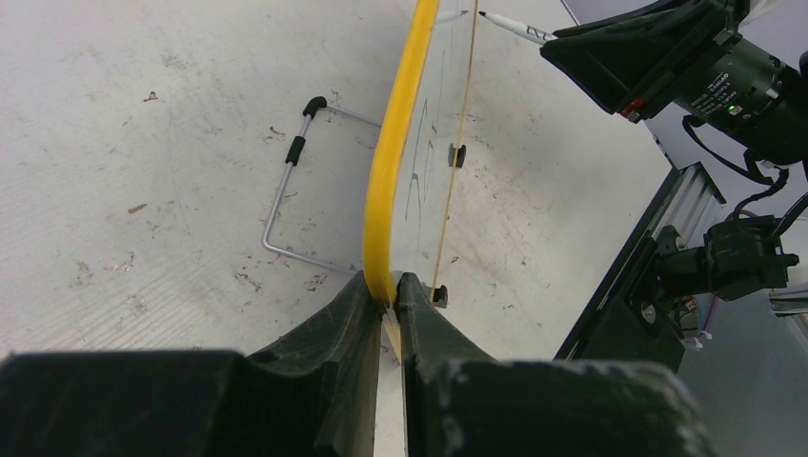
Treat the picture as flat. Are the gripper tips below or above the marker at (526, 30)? The gripper tips appear below the marker at (526, 30) in the picture.
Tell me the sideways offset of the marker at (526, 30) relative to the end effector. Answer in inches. 4.2 inches to the right or so.
